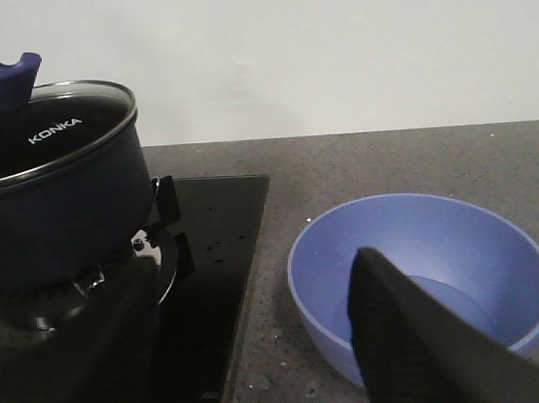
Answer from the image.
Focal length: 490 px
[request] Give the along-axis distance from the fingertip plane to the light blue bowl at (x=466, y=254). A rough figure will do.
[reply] Roughly 8 inches.
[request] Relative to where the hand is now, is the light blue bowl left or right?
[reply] Right, as far as I can tell.
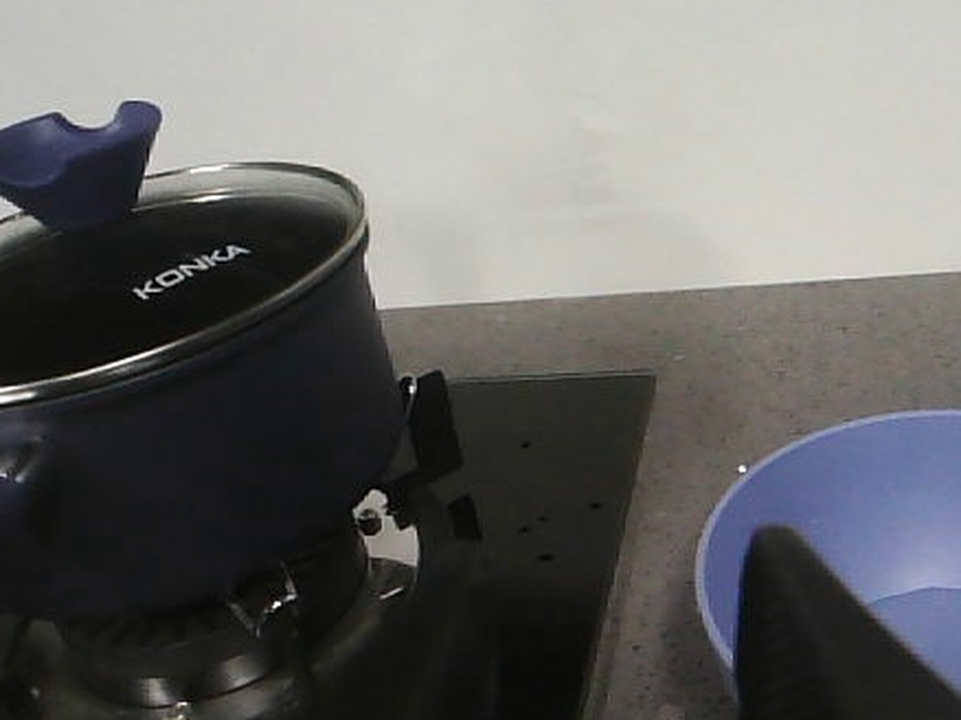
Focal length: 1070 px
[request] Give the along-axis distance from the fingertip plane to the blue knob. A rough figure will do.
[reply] Roughly 9 inches.
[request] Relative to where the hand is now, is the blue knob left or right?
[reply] Left, as far as I can tell.
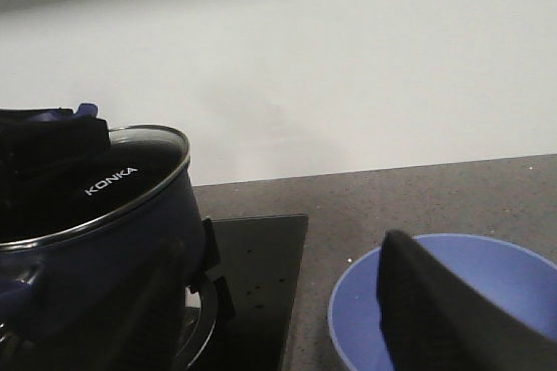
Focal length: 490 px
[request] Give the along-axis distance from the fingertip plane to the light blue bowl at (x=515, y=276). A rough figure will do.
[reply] Roughly 7 inches.
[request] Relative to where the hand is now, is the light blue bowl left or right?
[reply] Right, as far as I can tell.
